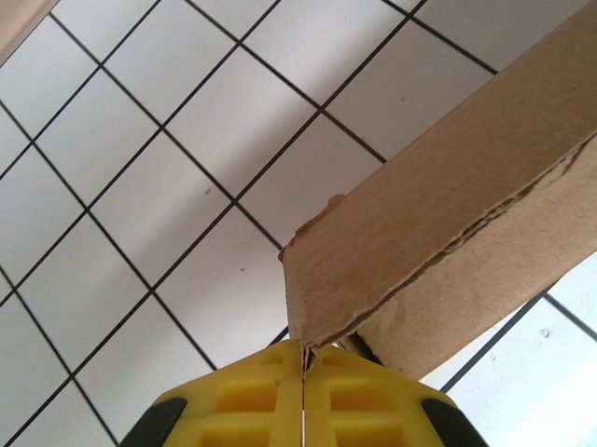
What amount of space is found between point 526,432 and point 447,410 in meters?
0.22

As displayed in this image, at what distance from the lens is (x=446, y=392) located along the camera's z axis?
0.24 m

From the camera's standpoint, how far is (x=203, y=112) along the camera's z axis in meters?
0.32

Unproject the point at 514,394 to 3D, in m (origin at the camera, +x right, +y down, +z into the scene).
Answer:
(0.136, 0.106, 0.228)

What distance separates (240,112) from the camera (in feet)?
1.00

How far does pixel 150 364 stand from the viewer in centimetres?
28.9

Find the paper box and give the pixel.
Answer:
(448, 214)

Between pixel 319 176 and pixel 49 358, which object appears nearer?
pixel 319 176

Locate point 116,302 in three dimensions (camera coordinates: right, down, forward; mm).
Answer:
(-150, 64, 305)

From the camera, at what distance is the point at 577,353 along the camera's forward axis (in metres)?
0.22

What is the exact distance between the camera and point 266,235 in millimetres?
284

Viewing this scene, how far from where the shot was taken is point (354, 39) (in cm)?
29.3

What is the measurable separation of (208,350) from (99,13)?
34.0cm

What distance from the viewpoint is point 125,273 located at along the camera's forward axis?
30.7 centimetres

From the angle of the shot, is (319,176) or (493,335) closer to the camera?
(493,335)

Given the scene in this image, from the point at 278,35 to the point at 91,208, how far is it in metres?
0.22

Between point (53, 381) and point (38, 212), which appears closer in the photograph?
point (53, 381)
